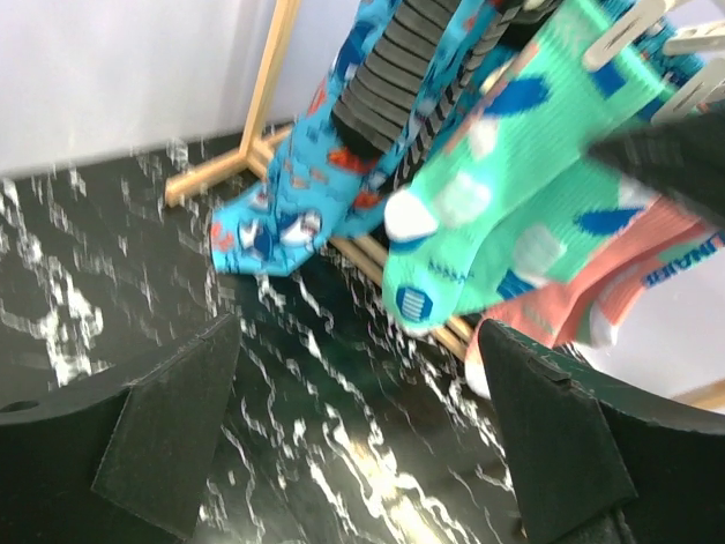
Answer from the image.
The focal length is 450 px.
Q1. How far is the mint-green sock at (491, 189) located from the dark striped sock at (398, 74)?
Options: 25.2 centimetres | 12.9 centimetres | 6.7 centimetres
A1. 12.9 centimetres

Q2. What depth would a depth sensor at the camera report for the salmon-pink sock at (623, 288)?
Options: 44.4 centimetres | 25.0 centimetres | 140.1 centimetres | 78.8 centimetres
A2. 44.4 centimetres

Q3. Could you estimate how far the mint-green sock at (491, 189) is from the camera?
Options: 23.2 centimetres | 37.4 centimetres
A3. 37.4 centimetres

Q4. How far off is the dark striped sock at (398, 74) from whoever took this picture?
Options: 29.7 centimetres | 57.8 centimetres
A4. 29.7 centimetres

